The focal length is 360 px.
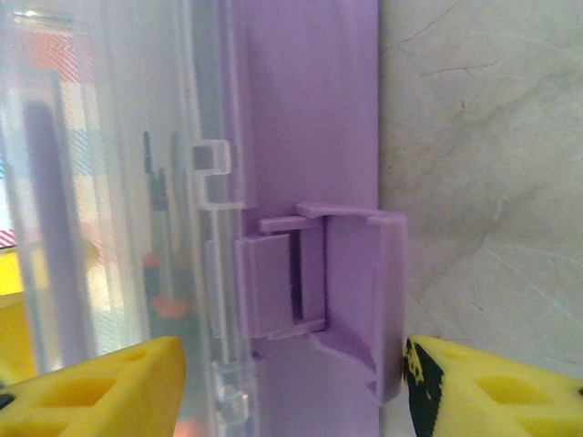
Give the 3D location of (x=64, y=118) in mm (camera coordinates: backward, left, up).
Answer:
(-95, 60, 27)

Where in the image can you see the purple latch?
(337, 282)

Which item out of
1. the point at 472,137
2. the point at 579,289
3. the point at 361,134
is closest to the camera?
the point at 579,289

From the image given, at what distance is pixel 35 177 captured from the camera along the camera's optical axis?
9.4 centimetres

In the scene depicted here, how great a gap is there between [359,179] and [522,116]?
5.7 cm

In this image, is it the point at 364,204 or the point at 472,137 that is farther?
the point at 364,204

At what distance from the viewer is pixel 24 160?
93mm

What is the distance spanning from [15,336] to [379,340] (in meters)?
0.124

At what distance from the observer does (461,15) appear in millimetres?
118

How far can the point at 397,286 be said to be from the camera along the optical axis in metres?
0.090

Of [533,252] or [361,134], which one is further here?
[361,134]

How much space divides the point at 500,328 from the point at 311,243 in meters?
0.071

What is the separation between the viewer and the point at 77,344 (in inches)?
4.15

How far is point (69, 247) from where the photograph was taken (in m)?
0.100

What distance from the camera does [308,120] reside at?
0.127m

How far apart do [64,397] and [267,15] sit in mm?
118

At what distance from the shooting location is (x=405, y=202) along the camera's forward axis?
5.75 inches

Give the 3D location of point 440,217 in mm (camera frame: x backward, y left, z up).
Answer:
(-134, -57, 1)
